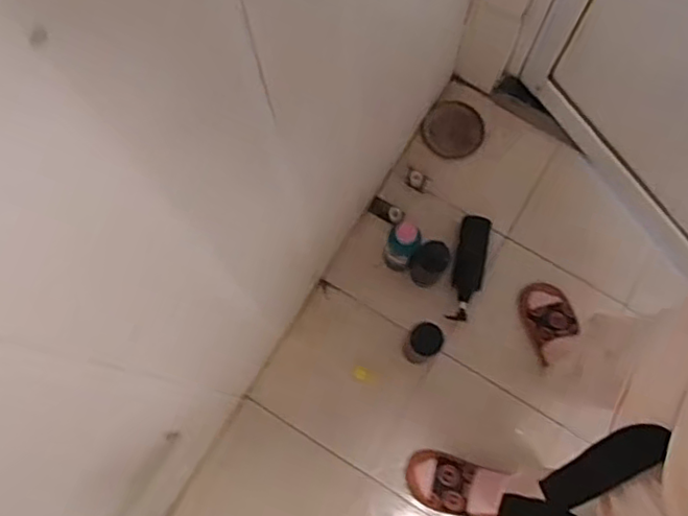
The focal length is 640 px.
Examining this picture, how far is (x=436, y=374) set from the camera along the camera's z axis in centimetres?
132.5

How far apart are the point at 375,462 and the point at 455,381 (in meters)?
0.229

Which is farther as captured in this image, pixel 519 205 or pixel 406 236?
pixel 519 205

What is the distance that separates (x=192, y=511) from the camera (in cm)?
125.4

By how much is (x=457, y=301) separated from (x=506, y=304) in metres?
0.106

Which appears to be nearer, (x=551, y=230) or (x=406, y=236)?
(x=406, y=236)

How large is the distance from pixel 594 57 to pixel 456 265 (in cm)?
47.8

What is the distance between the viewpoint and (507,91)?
142.6 centimetres

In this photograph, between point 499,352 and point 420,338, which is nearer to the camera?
point 420,338

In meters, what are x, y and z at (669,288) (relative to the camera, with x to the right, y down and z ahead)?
(0.669, 0.063, 1.302)

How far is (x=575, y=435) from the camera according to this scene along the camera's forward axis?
125.9 cm

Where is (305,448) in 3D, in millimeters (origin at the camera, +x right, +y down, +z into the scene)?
(-77, 383, 1297)

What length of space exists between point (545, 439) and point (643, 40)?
2.531 feet

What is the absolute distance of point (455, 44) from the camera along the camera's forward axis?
52.42 inches

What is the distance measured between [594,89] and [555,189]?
9.39 inches

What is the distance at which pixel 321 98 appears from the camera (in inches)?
53.49

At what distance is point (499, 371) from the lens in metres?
1.311

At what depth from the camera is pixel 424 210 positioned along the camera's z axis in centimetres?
140.7

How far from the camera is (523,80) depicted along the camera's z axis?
1.395m

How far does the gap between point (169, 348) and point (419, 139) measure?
27.48 inches

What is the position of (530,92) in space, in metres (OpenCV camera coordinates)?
(0.411, -0.364, 1.404)
